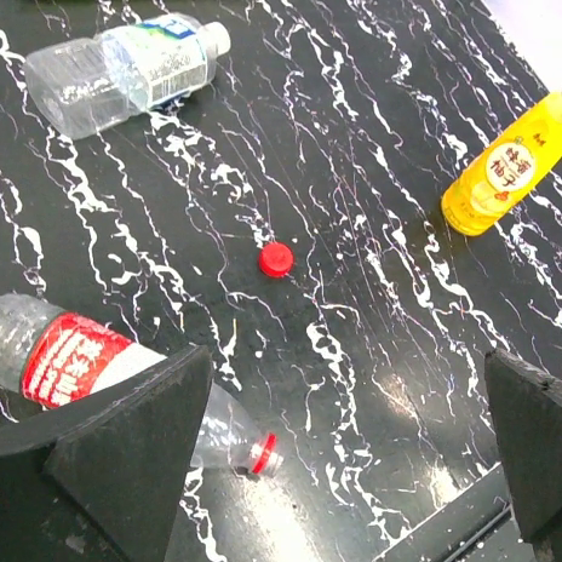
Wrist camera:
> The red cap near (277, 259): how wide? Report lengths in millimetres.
32 millimetres
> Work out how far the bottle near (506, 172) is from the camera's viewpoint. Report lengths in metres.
0.48 metres
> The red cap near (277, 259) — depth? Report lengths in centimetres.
45 centimetres
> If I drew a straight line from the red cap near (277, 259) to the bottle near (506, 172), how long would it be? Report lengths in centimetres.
25 centimetres
